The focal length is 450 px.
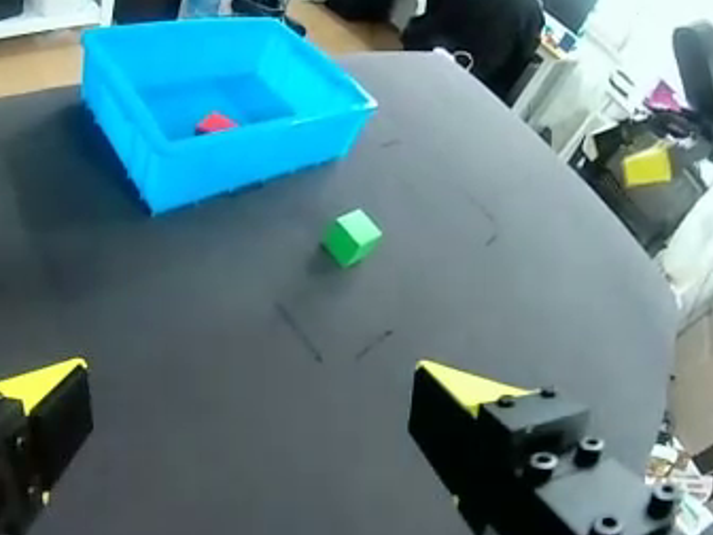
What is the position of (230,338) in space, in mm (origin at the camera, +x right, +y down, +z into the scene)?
(-79, 47, 277)

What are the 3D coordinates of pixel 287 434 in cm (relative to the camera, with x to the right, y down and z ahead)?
(-3.8, 10.3, 25.9)

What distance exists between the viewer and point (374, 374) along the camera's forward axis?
1.026ft

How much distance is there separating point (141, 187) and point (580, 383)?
448 mm

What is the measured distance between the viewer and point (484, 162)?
0.59 metres

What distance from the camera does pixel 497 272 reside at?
45.0cm

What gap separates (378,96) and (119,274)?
0.43m

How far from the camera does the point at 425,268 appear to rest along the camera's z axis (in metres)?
0.40

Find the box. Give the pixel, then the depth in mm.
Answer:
(166, 177), 274 mm

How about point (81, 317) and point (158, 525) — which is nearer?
point (158, 525)

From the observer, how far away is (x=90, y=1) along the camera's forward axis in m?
1.32

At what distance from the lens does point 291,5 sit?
2441mm

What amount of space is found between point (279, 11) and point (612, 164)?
1571 mm

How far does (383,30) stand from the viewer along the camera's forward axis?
110.78 inches

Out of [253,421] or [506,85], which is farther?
[506,85]

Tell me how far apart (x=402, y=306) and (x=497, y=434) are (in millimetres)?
285

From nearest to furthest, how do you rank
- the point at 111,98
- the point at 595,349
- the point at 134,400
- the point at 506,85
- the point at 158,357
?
the point at 134,400
the point at 158,357
the point at 111,98
the point at 595,349
the point at 506,85

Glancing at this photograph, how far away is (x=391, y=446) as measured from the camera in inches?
11.23
